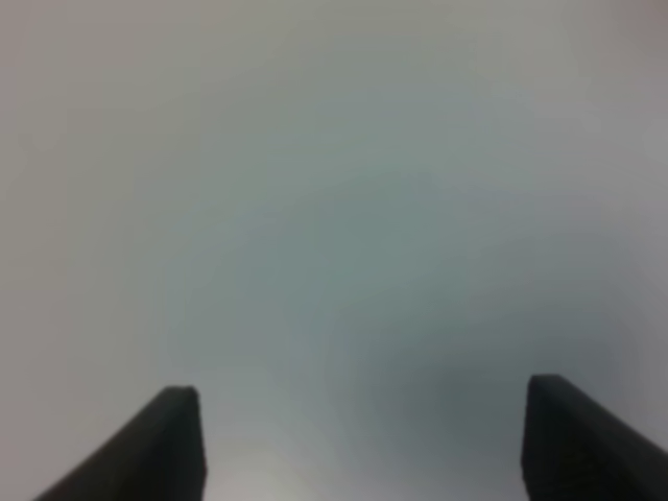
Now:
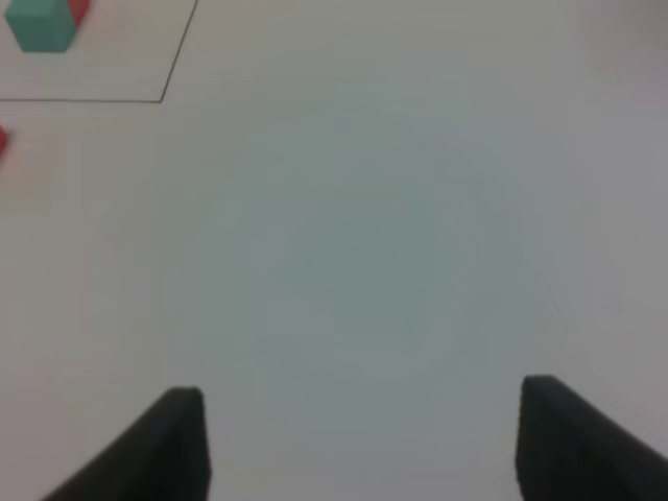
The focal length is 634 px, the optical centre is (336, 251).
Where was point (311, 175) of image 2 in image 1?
[209, 135]
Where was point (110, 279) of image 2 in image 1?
[8, 342]
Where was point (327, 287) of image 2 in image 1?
[266, 288]
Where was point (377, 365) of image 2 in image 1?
[345, 374]
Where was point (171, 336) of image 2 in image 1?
[105, 398]
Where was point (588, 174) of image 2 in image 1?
[540, 53]
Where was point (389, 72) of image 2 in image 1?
out of view
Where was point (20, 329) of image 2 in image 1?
out of view
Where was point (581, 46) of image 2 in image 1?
out of view
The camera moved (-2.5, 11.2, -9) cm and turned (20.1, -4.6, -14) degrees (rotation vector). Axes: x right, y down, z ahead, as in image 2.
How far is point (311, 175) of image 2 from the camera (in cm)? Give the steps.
In image 1: (209, 135)
Lens distortion: small
With the camera's turn undone = (209, 135) rotated by (-20.1, 4.6, 14) degrees = (266, 337)
Shift in y = 337 - 175 = 162 px
Pixels from centre = 337 - 251 = 86 px
Depth = (focal length * move down - pixels from centre * move ahead) / shift = (634 * 11.2 - 86 * (-9)) / 162 = (7100.8 - (-774)) / 162 = 7874.8 / 162 = 48.6 cm
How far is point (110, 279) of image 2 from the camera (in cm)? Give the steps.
In image 1: (8, 342)
Lens distortion: small
With the camera's turn undone = (8, 342) rotated by (-20.1, 4.6, 14) degrees = (2, 494)
Shift in y = 494 - 279 = 215 px
Pixels from centre = 494 - 251 = 243 px
Depth = (focal length * move down - pixels from centre * move ahead) / shift = (634 * 11.2 - 243 * (-9)) / 215 = (7100.8 - (-2187)) / 215 = 9287.8 / 215 = 43.2 cm
